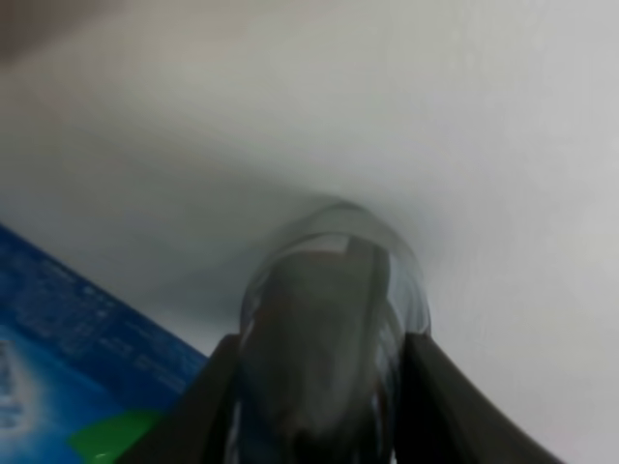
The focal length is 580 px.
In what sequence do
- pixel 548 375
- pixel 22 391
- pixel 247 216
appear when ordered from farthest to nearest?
1. pixel 247 216
2. pixel 22 391
3. pixel 548 375

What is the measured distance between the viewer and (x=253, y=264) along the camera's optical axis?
0.179 metres

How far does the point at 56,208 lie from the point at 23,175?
0.013 meters

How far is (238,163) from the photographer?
0.170 m

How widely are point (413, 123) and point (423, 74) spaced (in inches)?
0.51

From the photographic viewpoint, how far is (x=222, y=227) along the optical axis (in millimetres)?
176

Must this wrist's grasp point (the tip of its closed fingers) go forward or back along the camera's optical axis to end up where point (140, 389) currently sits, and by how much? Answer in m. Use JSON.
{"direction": "forward", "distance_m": 0.039}

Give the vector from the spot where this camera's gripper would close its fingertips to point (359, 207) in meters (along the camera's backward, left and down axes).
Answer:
(-0.051, -0.010, -0.039)

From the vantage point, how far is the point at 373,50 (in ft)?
0.515

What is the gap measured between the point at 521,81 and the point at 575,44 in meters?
0.016

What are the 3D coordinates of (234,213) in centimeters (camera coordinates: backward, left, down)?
(-17.4, 2.2, -0.7)

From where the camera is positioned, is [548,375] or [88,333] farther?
[88,333]

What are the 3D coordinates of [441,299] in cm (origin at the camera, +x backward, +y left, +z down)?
(-17.7, -4.1, 1.9)

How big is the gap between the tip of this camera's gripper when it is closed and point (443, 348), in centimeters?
7.3

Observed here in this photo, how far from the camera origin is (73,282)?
0.179m

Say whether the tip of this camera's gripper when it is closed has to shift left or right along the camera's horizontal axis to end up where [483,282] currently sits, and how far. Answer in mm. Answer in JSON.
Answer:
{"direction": "right", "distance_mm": 48}

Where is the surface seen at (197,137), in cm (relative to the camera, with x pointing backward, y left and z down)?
(-16.8, 3.2, -2.8)

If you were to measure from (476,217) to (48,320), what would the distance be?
12.2 cm

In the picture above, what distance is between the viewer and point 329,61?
15.9 centimetres

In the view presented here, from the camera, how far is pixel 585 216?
166mm

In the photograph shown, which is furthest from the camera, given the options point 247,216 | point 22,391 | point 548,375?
point 247,216

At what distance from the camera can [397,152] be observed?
16.5cm

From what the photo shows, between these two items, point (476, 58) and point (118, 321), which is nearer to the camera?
point (476, 58)

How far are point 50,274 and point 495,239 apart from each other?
132 mm

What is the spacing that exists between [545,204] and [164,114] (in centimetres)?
11.1

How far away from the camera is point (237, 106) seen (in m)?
0.165

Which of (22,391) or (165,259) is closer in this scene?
(22,391)
